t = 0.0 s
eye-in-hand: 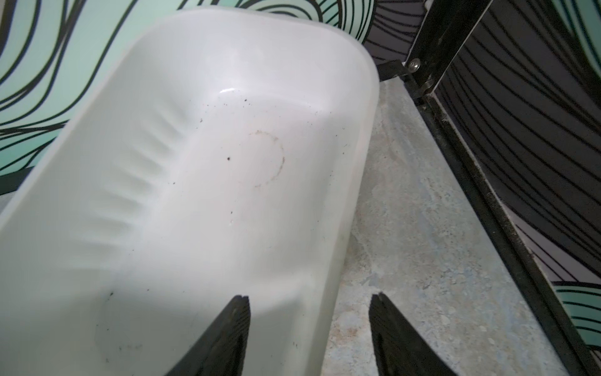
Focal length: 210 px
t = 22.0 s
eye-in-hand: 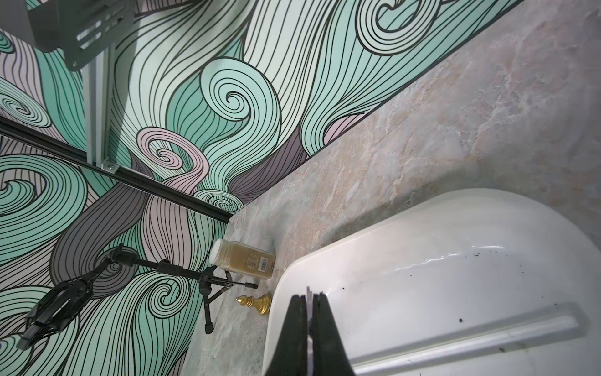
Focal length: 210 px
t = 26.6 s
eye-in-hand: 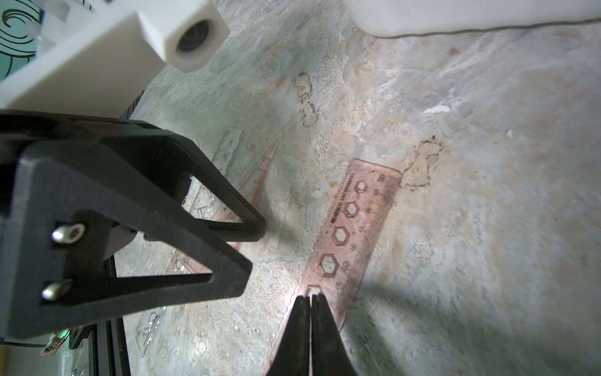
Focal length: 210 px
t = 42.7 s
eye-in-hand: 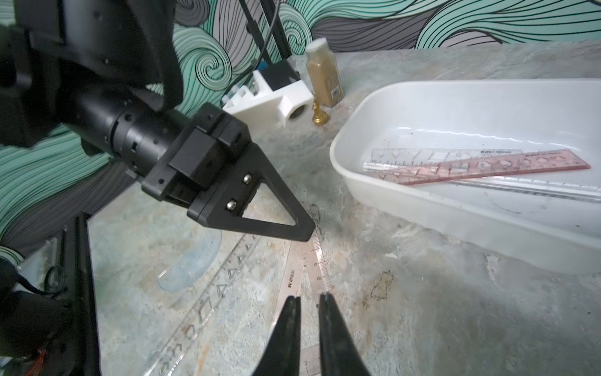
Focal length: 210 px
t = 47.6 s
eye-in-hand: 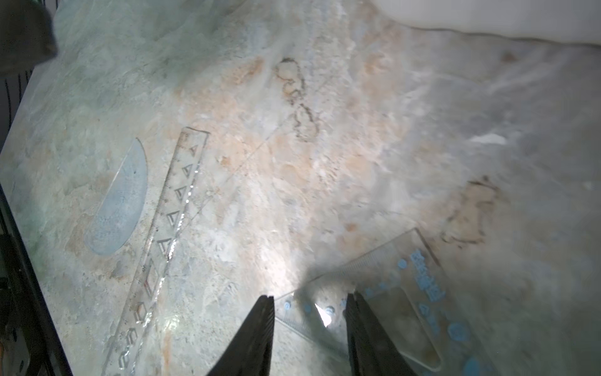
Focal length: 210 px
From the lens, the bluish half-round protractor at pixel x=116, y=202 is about 19.0 cm away.
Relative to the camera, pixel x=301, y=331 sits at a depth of 10.4 cm.
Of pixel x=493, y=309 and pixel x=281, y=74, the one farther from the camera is pixel x=281, y=74.
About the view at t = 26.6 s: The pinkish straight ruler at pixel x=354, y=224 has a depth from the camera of 11.1 cm.
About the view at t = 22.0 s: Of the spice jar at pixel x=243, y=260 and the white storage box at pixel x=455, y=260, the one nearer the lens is the white storage box.
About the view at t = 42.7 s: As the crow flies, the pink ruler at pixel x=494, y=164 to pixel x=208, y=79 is 70.3 cm.
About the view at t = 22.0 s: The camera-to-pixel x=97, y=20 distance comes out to 23.0 cm.
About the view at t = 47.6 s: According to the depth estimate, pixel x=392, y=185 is 9.6 cm from the camera.
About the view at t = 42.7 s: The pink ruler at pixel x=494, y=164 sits 22.3 cm from the camera.
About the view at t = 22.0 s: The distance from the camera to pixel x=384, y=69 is 33.6 cm.
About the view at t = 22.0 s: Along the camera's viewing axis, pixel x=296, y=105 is 40.3 cm out.
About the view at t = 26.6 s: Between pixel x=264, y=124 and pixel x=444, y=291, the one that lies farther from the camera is pixel x=264, y=124.
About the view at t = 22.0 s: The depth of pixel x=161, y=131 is 49.4 cm.
